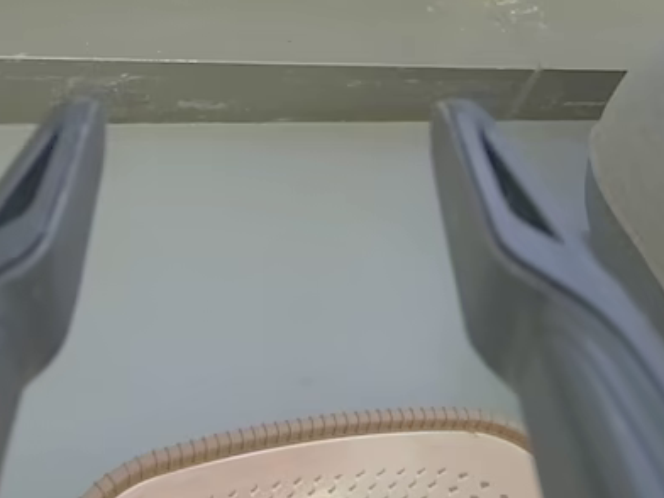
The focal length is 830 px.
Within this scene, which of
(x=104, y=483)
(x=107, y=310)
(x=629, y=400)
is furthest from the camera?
(x=107, y=310)

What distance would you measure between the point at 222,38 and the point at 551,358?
667 mm

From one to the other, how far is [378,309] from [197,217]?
6.31 inches

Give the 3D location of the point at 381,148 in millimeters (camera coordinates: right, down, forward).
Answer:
(47, -96, 786)

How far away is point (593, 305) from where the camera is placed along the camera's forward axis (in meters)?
0.078

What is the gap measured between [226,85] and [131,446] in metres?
0.311

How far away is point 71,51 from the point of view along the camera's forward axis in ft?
2.094

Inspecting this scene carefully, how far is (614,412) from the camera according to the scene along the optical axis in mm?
72

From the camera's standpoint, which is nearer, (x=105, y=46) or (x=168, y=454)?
(x=168, y=454)

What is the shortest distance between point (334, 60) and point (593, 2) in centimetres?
36.6

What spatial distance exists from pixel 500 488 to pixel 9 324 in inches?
17.61

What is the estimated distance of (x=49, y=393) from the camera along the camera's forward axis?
1.800ft

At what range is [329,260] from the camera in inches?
27.12

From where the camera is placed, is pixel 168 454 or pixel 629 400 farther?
pixel 168 454

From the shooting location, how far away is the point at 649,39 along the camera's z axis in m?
0.911

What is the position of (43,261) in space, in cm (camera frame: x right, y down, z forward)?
(-2.8, 0.1, 8.0)

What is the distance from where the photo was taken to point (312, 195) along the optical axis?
0.723 metres

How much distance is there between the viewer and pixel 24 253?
0.079m

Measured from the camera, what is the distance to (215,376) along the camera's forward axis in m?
0.597

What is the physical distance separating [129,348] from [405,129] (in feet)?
1.178

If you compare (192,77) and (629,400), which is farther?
(192,77)

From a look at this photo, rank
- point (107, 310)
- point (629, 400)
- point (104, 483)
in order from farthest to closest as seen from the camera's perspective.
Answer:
point (107, 310)
point (104, 483)
point (629, 400)

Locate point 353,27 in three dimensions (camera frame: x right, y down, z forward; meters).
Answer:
(0.021, -0.209, 0.770)
